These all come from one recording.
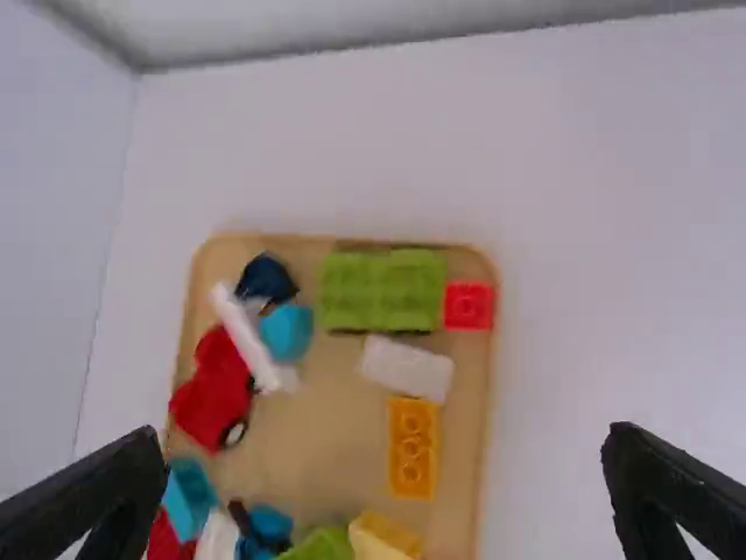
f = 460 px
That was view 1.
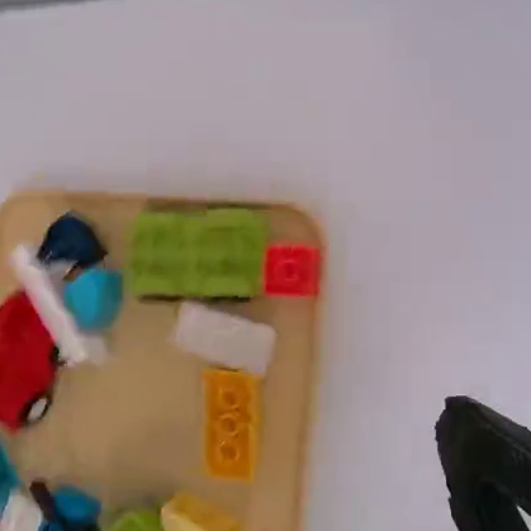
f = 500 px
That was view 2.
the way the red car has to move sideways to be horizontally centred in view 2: right.
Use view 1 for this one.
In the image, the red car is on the left.
